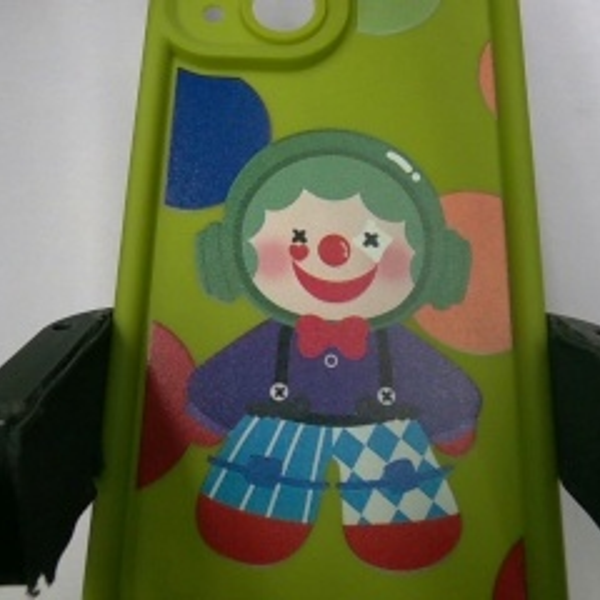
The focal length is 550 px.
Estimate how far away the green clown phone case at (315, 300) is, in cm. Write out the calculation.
Physical size ≈ 6.3 cm
Opposite edges: (118, 300), (541, 300)
Size in the image = 541 − 118 = 423 px
Distance = focal length × physical size ÷ size in the image = 550 × 6.3 ÷ 423 = 8.2 cm
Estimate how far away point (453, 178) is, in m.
0.087
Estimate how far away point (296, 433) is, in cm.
7.7
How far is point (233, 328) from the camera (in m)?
0.081
